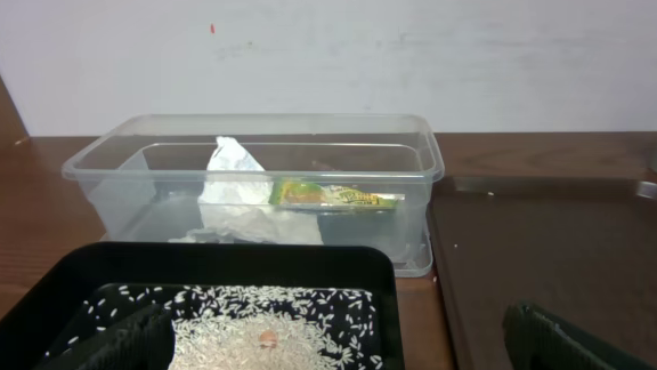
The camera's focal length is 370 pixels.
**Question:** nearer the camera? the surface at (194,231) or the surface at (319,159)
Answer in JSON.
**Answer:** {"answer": "surface at (194,231)"}

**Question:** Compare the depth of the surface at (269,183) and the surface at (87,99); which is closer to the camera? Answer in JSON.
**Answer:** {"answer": "surface at (269,183)"}

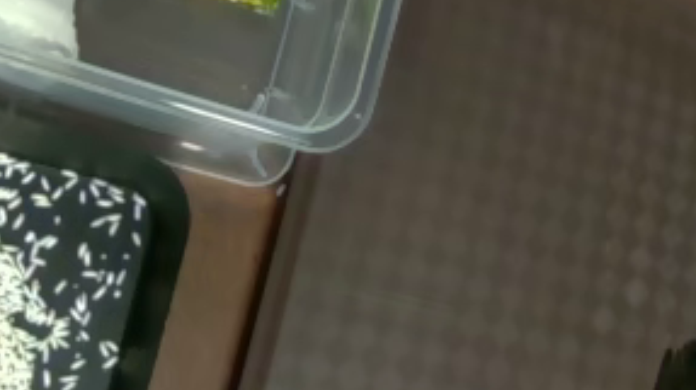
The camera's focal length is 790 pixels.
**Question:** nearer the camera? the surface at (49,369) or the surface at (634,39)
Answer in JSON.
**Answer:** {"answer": "surface at (49,369)"}

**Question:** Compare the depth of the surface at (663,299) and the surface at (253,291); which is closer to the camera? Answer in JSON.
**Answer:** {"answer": "surface at (253,291)"}

